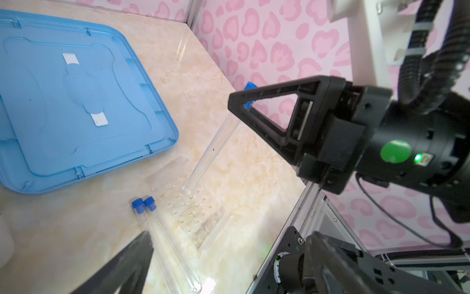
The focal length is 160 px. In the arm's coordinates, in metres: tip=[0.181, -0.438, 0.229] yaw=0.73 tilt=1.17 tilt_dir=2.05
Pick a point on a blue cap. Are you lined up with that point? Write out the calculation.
Blue cap: pixel (149, 202)
Spot straight below the gripper: (151, 264)
Offset right in the picture ≈ -0.026 m
Offset up in the picture ≈ 0.079 m
Picture right, in the arm's axes = (cos(yaw), sin(yaw)) = (cos(0.73), sin(0.73)) = (0.745, 0.667)
Picture up, in the arm's axes = (-sin(yaw), cos(yaw)) = (-0.667, 0.745)
Move = offset right × picture right + offset up × picture up = -0.026 × (0.745, 0.667) + 0.079 × (-0.667, 0.745) = (-0.072, 0.042) m
Goal = tip + move = (0.181, -0.438) + (-0.072, 0.042) = (0.109, -0.396) m
Length of the move = √((-0.072)² + 0.042²) = 0.083 m
Lined up (within 0.02 m)? 0.083 ≥ 0.02, so no
